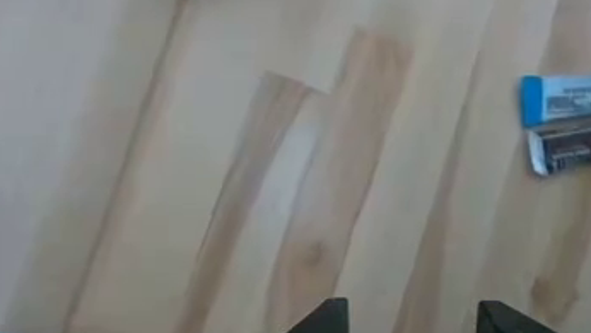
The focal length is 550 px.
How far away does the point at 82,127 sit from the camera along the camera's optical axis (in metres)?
0.333

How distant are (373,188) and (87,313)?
184 mm

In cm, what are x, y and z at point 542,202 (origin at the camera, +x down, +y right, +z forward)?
(2.4, 17.4, 37.1)

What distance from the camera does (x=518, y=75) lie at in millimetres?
377

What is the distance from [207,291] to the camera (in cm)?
33.3

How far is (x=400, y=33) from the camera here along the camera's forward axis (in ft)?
1.203

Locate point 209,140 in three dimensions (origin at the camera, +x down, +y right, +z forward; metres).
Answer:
(-0.014, -0.050, 0.342)

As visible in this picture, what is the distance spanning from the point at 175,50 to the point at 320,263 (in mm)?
154

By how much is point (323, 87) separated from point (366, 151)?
4.8cm

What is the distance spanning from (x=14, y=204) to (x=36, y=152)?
0.100 feet

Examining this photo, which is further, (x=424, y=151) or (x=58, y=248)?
(x=424, y=151)

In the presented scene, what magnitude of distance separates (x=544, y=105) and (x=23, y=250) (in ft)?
1.101

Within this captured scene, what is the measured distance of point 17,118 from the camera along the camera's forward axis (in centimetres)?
32.8

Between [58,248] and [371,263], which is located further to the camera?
[371,263]

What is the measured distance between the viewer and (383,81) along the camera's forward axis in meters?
0.362

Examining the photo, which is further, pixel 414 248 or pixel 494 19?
pixel 494 19

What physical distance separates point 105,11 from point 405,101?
0.186m

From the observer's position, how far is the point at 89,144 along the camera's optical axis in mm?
332

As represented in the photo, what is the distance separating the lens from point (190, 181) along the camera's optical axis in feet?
1.108

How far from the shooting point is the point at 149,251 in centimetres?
33.1

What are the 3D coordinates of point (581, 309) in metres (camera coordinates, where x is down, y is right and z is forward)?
(0.102, 0.206, 0.368)

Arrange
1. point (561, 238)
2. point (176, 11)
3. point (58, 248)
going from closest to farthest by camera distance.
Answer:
point (58, 248) < point (176, 11) < point (561, 238)

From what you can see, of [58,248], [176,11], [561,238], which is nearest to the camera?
[58,248]
